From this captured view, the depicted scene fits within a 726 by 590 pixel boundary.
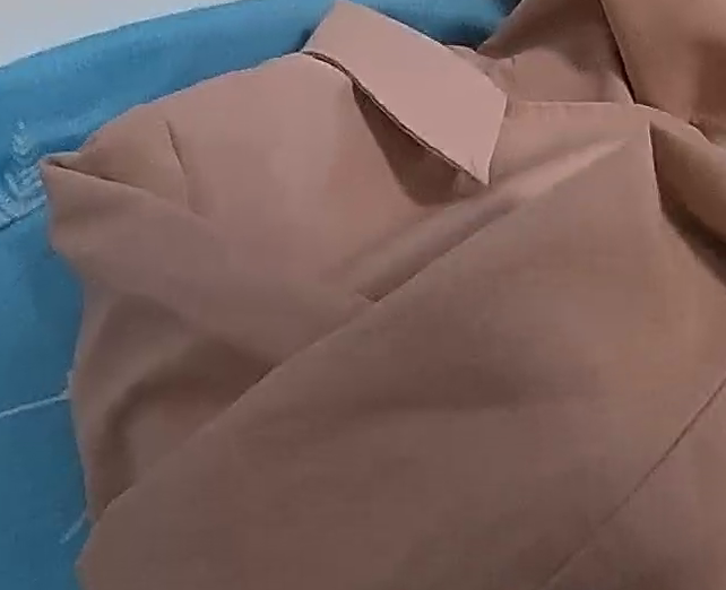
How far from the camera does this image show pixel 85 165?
0.196 m

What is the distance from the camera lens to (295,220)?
0.201 metres

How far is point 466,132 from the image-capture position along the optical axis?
9.03 inches

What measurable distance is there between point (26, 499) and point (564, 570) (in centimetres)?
14.7

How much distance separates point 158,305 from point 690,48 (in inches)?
10.04

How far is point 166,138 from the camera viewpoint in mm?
206

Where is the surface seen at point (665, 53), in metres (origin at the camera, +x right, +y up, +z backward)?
(0.132, 0.115, -0.281)

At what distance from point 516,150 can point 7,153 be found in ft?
0.751

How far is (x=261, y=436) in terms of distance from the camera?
0.386 feet

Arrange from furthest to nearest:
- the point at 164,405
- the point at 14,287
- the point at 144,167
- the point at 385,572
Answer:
the point at 14,287
the point at 144,167
the point at 164,405
the point at 385,572

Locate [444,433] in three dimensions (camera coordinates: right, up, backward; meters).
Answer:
(0.014, -0.023, -0.116)

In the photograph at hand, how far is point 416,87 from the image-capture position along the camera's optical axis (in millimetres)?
238

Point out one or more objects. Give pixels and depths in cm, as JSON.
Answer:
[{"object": "dusty pink jacket", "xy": [516, 419], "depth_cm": 11.6}]

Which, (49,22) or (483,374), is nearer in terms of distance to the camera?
(483,374)

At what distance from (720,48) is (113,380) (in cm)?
28.1

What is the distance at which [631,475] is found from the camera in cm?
11.0

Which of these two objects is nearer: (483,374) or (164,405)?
(483,374)

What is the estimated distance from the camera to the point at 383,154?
8.76 inches
